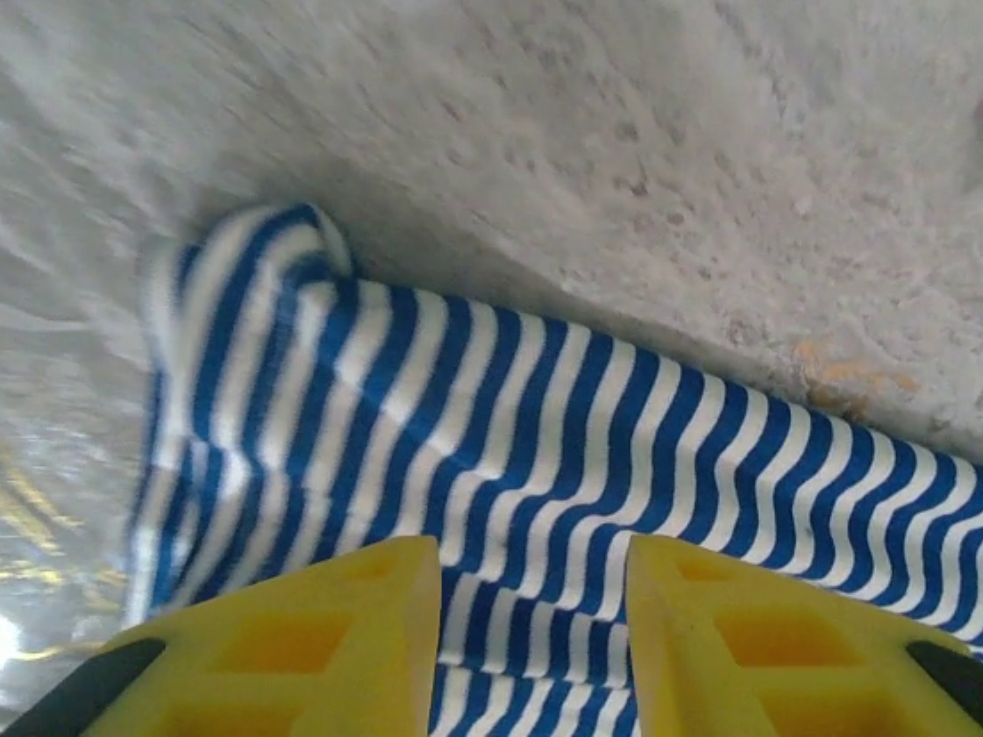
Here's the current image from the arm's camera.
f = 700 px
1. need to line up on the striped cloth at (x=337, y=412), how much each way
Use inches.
left by 1.3; up by 0.1
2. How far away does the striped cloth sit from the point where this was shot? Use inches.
4.8
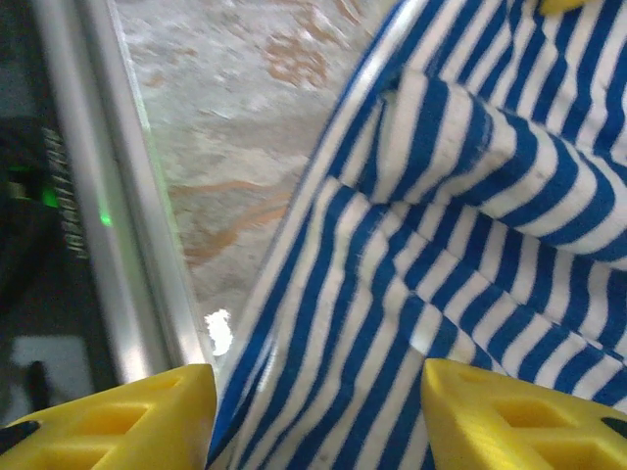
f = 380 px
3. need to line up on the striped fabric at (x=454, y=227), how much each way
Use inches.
right by 1.5; up by 1.1
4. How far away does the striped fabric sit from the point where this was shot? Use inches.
4.3
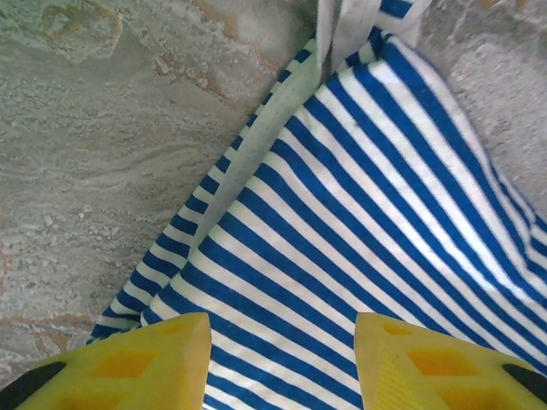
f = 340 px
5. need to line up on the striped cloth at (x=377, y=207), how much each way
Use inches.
right by 1.4; up by 0.6
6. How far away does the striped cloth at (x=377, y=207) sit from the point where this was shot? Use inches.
5.0
